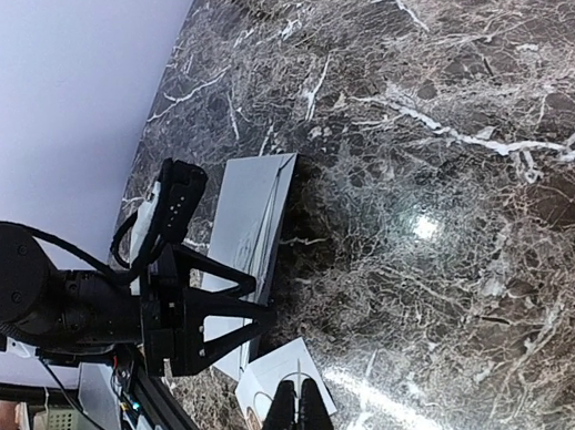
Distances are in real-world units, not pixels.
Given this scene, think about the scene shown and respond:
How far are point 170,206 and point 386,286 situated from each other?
0.152 m

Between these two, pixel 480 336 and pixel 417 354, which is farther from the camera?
pixel 417 354

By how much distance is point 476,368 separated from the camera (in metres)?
0.188

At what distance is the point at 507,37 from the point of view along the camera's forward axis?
0.209 m

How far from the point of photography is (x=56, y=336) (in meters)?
0.223

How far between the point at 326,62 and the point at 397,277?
0.701 feet

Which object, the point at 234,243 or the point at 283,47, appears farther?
the point at 283,47

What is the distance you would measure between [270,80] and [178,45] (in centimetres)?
38.7

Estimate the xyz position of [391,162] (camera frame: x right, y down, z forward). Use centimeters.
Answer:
(7.5, -3.8, 26.5)

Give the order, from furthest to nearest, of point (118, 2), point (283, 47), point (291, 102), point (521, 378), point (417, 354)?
point (118, 2) > point (283, 47) > point (291, 102) > point (417, 354) > point (521, 378)

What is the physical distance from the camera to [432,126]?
24.5cm

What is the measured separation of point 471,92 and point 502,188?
7.2cm

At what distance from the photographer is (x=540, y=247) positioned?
177 millimetres

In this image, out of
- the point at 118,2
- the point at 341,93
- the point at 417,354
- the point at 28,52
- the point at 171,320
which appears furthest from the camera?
the point at 118,2

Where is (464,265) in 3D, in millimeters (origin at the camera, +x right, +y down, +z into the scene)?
(105, 31, 209)

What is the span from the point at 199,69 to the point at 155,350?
0.464m

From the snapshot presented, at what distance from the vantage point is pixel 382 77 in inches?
11.28

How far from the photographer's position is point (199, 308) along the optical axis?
0.241 metres

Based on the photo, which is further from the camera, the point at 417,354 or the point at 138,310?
the point at 138,310

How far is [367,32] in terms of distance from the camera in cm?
30.8

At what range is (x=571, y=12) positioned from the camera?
0.175 metres

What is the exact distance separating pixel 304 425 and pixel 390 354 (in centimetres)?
17.9

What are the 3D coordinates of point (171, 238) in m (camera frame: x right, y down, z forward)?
(-0.079, 0.016, 0.250)
